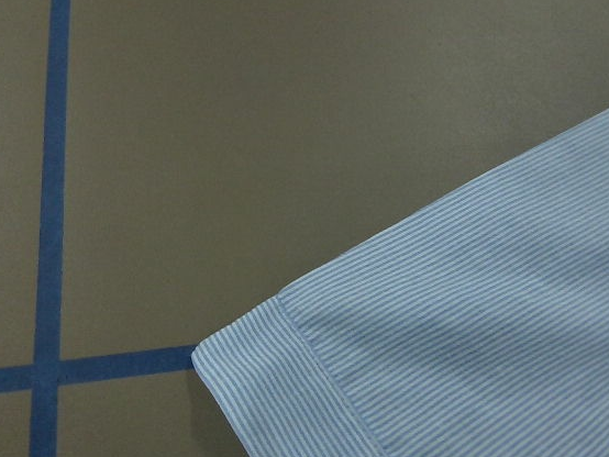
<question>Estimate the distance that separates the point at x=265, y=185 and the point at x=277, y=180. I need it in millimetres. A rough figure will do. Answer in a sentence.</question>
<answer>The vector from the point at x=265, y=185 to the point at x=277, y=180 has a length of 6 millimeters.</answer>
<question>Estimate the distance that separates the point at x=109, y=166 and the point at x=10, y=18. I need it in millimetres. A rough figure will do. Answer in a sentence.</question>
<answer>The vector from the point at x=109, y=166 to the point at x=10, y=18 has a length of 107 millimeters.</answer>
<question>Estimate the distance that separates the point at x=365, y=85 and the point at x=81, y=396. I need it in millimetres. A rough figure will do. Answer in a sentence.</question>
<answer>The vector from the point at x=365, y=85 to the point at x=81, y=396 has a length of 198 millimeters.</answer>
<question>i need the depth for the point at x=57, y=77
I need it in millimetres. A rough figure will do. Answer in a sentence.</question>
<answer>The point at x=57, y=77 lies at roughly 257 millimeters from the camera.</answer>
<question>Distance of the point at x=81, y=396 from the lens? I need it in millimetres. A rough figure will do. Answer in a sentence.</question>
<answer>The point at x=81, y=396 lies at roughly 199 millimeters from the camera.</answer>
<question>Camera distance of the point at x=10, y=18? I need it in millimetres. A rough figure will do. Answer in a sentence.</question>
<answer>In this image, the depth of the point at x=10, y=18 is roughly 270 millimeters.</answer>
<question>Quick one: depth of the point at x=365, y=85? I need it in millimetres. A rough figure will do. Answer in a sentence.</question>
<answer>The camera sees the point at x=365, y=85 at a depth of 270 millimeters.</answer>
